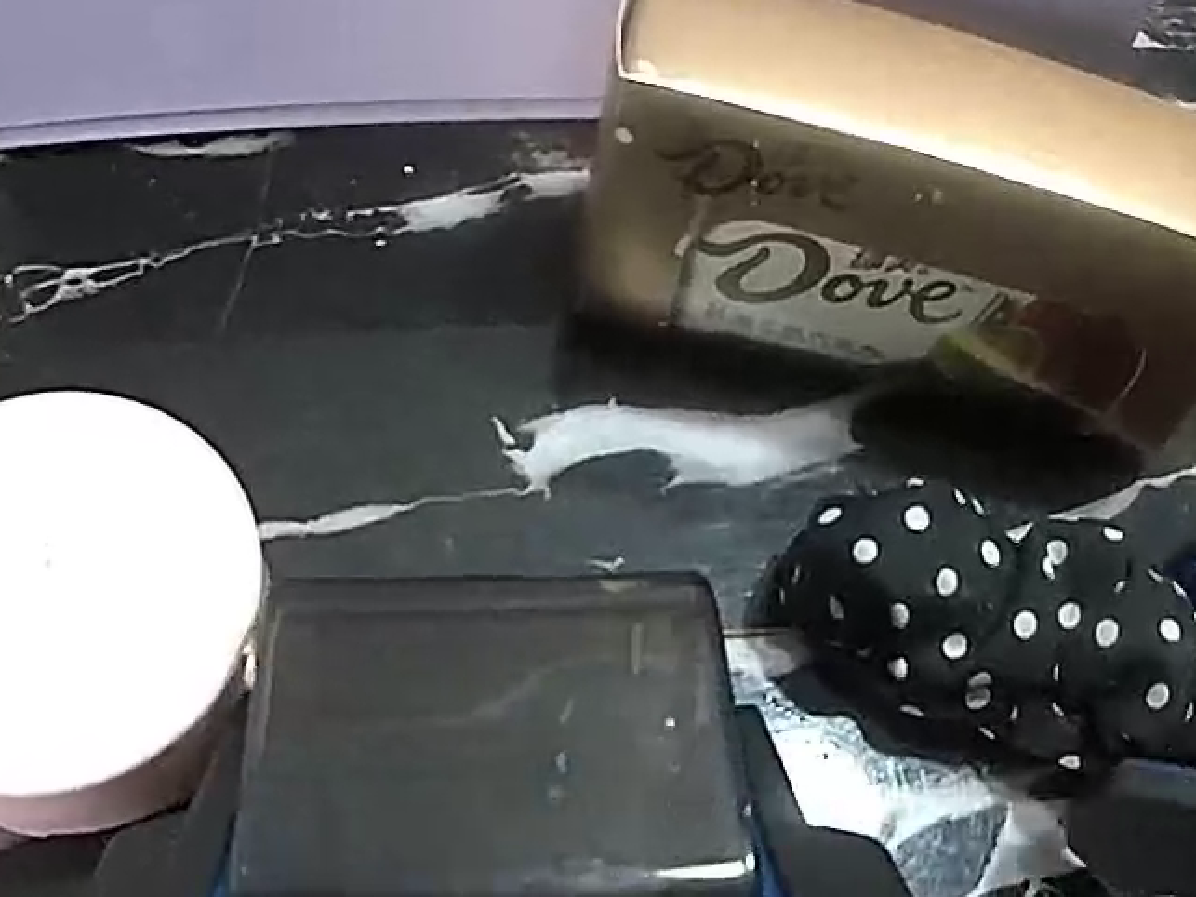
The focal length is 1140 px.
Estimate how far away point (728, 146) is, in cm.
13.9
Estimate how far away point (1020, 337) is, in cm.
15.1
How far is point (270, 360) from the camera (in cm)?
16.5
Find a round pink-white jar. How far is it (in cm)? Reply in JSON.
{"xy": [49, 603], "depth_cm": 11.6}
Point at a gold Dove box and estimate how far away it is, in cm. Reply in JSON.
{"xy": [923, 203], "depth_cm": 13.8}
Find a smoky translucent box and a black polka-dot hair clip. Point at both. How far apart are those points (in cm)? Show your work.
Smoky translucent box: at (495, 789), depth ≈ 9.3 cm
Black polka-dot hair clip: at (1072, 641), depth ≈ 12.3 cm
Difference in the image plane ≈ 7.0 cm
Depth difference = 12.3 - 9.3 = 3.0 cm
Distance = sqrt(difference in the image plane^2 + depth difference^2) = sqrt(7.0^2 + 3.0^2) = 7.6 cm
